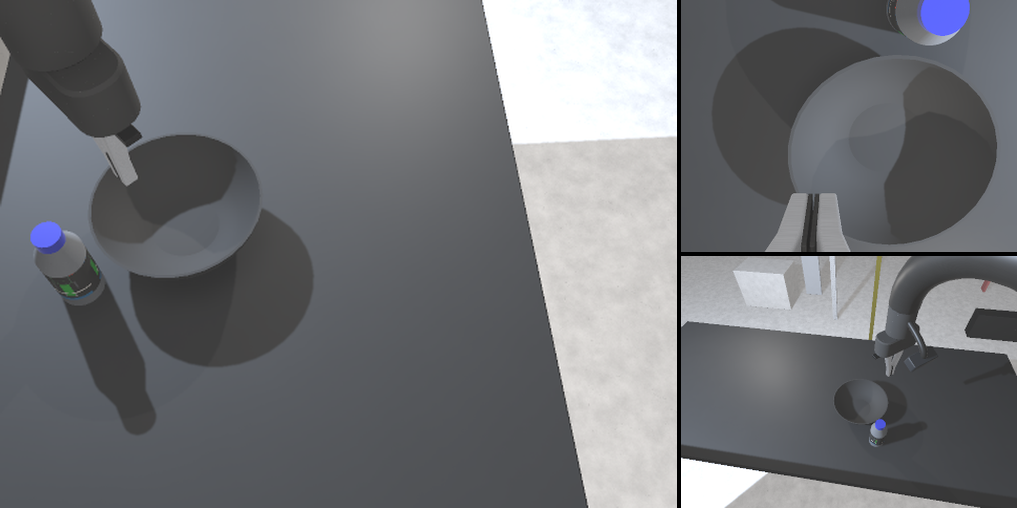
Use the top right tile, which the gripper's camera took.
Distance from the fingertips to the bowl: 0.228 m.
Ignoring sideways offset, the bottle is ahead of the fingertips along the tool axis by 0.098 m.
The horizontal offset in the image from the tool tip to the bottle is 0.067 m right.
